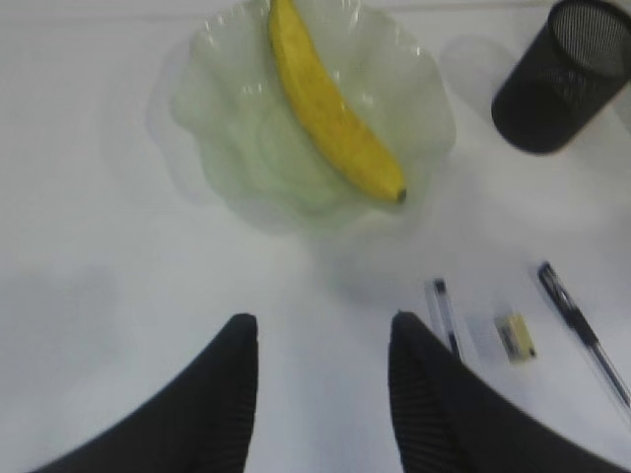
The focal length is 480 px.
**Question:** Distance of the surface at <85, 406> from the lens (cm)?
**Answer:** 31.8

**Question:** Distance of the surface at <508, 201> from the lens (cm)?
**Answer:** 42.8

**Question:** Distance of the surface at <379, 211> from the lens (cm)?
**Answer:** 40.7

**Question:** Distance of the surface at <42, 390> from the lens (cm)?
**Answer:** 31.9

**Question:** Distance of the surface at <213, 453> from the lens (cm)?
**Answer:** 7.6

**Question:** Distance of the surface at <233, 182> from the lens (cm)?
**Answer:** 39.9

